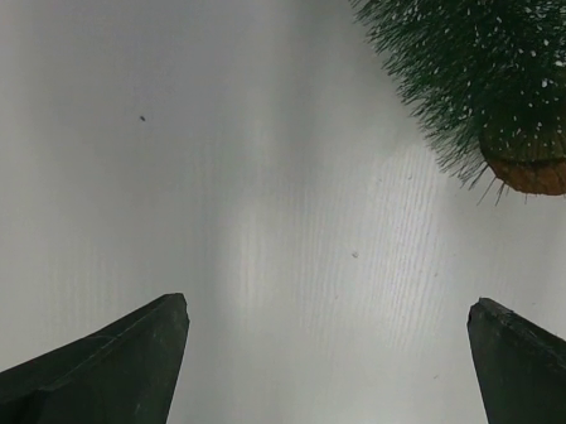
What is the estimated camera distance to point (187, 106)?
282mm

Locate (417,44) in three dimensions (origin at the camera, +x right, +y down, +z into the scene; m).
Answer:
(0.065, -0.081, 0.239)

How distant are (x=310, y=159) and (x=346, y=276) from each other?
3.17 inches

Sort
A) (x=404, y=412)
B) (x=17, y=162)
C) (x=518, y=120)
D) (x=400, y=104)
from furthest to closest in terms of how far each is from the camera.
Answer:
(x=404, y=412)
(x=400, y=104)
(x=17, y=162)
(x=518, y=120)

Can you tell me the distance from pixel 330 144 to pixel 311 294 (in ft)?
0.318

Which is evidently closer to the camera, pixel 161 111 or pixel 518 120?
pixel 518 120

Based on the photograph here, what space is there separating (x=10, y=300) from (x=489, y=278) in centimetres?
30.7

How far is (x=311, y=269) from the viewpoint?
31.5 centimetres

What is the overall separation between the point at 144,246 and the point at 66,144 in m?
0.069

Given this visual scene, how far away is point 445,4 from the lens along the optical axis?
23.0 centimetres

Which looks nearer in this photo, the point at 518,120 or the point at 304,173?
the point at 518,120

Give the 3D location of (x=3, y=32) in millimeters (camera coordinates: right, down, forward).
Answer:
(-139, -89, 262)

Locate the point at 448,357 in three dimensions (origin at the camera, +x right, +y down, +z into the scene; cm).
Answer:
(12.2, 10.7, 34.7)

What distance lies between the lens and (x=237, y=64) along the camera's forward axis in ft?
0.924

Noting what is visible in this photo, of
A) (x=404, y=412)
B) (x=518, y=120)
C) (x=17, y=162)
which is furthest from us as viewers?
(x=404, y=412)

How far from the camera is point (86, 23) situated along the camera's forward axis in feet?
0.874

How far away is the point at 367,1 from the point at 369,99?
0.053 metres

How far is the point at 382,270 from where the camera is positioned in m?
0.323

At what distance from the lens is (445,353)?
0.346m

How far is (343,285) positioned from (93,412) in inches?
9.48

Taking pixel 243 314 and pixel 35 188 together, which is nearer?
pixel 35 188

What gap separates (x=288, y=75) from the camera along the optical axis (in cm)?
28.7

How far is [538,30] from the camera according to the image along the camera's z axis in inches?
9.40
